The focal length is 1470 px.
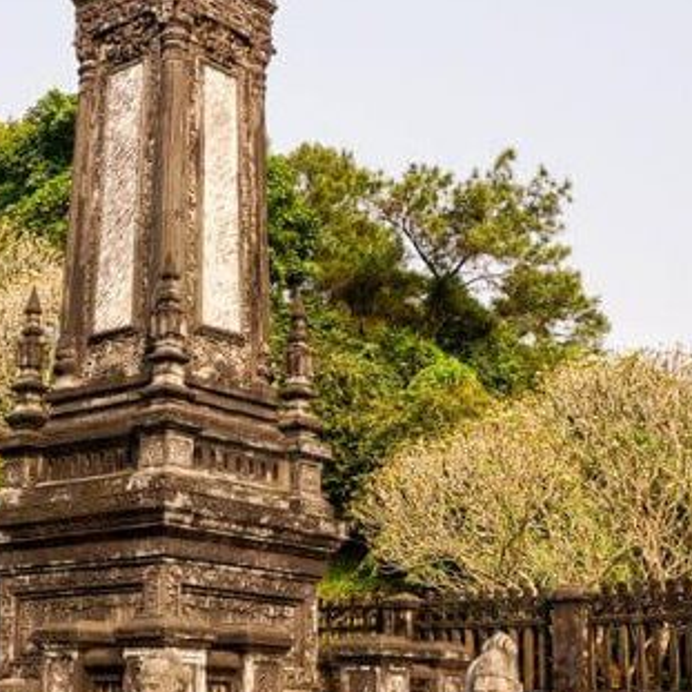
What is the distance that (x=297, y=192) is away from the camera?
45.0m

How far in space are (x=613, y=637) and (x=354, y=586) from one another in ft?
45.3

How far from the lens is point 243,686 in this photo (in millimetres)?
15953

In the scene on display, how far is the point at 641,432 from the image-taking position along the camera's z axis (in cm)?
2919

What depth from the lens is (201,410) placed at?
17.7m

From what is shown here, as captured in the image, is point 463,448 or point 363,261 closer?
point 463,448

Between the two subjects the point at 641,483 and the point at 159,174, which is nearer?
the point at 159,174

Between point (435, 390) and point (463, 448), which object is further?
point (435, 390)

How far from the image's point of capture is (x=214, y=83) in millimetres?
19477

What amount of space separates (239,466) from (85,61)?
5983 millimetres

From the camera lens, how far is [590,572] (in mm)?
27351

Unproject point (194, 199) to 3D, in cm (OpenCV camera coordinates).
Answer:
(-191, -186, 1858)

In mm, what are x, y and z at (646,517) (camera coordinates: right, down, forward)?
(5667, 3248, 28202)

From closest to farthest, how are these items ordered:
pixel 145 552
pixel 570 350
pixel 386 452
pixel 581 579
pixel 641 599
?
pixel 145 552 < pixel 641 599 < pixel 581 579 < pixel 386 452 < pixel 570 350

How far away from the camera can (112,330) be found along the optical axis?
18.5 metres

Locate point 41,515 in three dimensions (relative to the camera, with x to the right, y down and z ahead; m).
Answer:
(-3.70, 2.05, 17.60)

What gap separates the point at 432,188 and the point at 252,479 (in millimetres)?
29178

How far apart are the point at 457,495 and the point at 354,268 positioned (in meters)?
16.9

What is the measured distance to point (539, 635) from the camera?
67.5ft

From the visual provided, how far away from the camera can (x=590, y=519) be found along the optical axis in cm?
2798

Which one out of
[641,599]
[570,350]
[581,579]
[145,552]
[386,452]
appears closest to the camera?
[145,552]

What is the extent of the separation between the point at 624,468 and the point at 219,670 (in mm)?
14292

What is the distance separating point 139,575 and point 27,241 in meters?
25.6
